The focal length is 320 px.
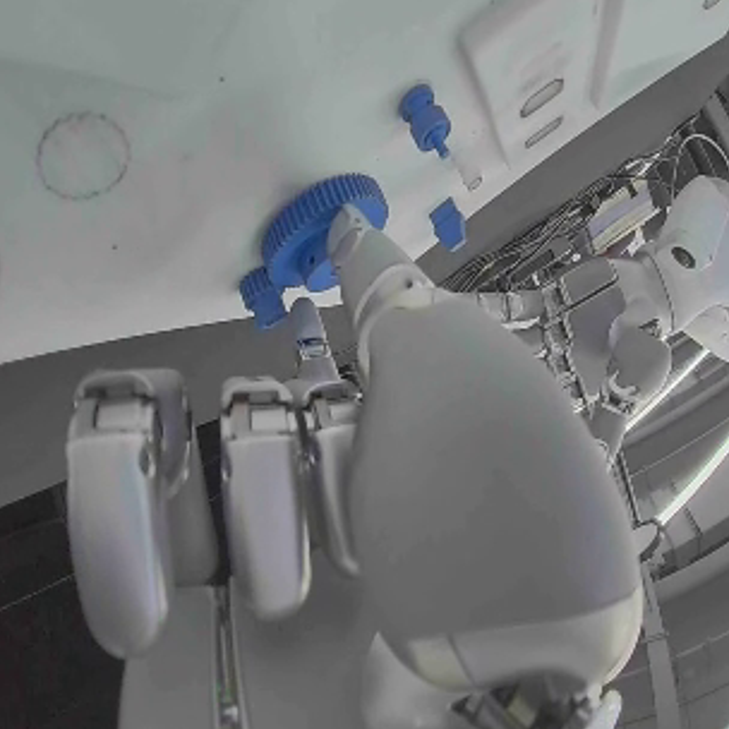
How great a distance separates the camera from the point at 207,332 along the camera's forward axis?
0.609 feet

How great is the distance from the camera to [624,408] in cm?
17.3

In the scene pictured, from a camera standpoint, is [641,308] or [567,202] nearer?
[641,308]

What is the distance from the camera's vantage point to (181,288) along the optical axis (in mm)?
125

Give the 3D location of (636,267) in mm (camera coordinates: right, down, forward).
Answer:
(212, -59, 191)

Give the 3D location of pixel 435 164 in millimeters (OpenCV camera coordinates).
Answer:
(34, -78, 143)

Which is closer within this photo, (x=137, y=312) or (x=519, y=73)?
(x=519, y=73)

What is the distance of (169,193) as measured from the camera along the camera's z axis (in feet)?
0.262

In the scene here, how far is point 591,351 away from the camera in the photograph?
0.211m

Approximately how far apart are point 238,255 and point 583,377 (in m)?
0.246

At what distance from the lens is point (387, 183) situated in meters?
0.140

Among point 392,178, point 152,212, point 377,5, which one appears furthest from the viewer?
point 392,178

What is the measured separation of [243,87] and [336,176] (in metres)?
0.056

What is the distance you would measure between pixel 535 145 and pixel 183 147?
18.0 cm

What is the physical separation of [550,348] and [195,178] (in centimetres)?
24.7

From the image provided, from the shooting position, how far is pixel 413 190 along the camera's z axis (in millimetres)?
159

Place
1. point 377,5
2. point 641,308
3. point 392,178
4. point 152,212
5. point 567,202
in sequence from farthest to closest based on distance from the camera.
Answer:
point 567,202 → point 641,308 → point 392,178 → point 152,212 → point 377,5

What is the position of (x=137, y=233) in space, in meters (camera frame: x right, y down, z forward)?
(-0.072, -0.031, 0.085)

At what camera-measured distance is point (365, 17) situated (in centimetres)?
6.2

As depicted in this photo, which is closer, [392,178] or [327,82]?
[327,82]

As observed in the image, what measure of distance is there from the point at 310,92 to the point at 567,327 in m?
0.228

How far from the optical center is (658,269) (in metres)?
0.182

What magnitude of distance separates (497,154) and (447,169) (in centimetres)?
3.6
